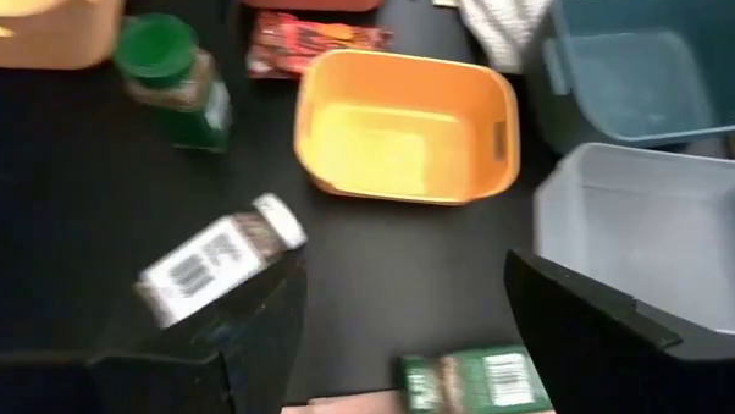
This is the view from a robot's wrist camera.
Estimate the distance from the camera to the spot at (584,26).
1. 24 inches
2. 15 inches
3. 40 inches
2

Depth reading at the red-orange packet at (316,40)?
1. 8 inches
2. 14 inches
2

Is it the green packet at (475,379) or the spot at (224,133) that's closer to the camera?
1. the spot at (224,133)
2. the green packet at (475,379)
2

What's the depth of the spot at (592,126) in this frame?
1. 7 inches
2. 18 inches
3. 11 inches
3

What's the camera depth reading for the spot at (409,95)?
1. 26 inches
2. 7 inches
3. 13 inches
4. 3 inches
3

